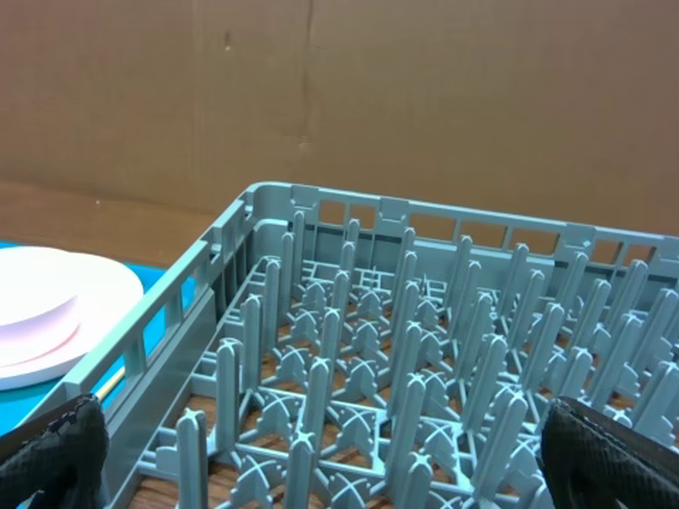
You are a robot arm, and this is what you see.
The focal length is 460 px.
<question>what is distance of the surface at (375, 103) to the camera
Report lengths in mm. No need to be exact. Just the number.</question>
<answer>545</answer>
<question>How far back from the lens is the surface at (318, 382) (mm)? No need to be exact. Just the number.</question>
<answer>244</answer>
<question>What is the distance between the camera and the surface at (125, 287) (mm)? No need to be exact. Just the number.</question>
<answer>403</answer>
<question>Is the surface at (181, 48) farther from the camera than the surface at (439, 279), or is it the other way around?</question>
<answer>surface at (181, 48)</answer>
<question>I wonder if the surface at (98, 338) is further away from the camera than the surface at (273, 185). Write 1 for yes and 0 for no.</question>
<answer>0</answer>
